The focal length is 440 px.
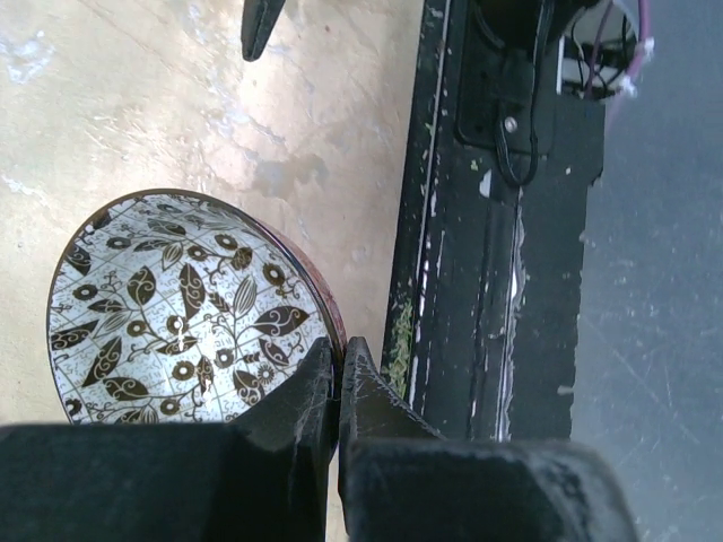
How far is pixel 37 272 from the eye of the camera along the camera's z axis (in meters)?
0.26

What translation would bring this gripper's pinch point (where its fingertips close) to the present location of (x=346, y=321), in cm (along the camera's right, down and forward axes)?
(-0.5, 0.5, 13.5)

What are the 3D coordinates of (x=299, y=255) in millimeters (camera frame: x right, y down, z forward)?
(-23, -6, 148)

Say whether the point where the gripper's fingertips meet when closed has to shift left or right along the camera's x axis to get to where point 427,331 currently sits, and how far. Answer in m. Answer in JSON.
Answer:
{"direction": "right", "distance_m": 0.048}

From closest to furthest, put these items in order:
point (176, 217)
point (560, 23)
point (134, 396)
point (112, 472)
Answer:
1. point (112, 472)
2. point (176, 217)
3. point (134, 396)
4. point (560, 23)

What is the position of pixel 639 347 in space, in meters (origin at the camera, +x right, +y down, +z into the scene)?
(0.191, 0.051, 0.305)

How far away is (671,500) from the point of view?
0.968 feet

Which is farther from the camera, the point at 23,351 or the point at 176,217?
the point at 23,351

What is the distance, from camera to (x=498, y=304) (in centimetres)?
29.6

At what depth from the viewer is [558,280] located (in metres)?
0.30

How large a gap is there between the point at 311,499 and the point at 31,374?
266 millimetres

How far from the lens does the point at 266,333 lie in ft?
0.62

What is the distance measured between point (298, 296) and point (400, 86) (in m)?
0.20

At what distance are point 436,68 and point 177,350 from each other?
257 mm

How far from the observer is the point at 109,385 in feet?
0.57

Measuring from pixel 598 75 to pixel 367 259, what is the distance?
0.23 meters

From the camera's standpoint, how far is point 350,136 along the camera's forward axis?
299 millimetres

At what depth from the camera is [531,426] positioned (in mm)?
286

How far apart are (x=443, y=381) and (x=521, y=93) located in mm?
210

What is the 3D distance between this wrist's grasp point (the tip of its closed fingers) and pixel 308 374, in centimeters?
4.1

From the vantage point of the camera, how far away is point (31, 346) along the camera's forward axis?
252mm

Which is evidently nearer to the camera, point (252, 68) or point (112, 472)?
point (112, 472)

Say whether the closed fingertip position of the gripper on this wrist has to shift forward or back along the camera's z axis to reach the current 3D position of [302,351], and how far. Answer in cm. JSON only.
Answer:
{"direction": "forward", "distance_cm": 3.3}

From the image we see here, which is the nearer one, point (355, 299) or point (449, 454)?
point (449, 454)

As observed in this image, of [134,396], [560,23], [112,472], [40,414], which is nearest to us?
[112,472]

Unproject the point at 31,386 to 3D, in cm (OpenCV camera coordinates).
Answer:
(-19.3, 6.4, 24.9)

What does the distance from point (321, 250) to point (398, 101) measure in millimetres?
120
